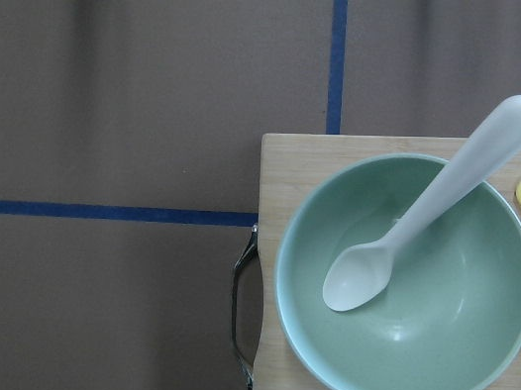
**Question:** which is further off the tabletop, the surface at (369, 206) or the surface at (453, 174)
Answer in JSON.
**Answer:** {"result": "surface at (453, 174)"}

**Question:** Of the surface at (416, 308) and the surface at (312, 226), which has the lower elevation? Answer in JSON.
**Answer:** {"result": "surface at (416, 308)"}

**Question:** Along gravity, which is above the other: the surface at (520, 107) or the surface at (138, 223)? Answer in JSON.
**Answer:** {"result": "surface at (520, 107)"}

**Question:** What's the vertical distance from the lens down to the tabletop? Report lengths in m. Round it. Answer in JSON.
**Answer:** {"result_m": 0.33}

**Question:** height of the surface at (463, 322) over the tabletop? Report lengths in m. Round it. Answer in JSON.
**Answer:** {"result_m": 0.05}

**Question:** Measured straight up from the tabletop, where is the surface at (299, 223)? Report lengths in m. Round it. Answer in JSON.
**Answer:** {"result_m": 0.08}

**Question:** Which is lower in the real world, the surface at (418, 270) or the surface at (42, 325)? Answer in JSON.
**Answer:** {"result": "surface at (42, 325)"}

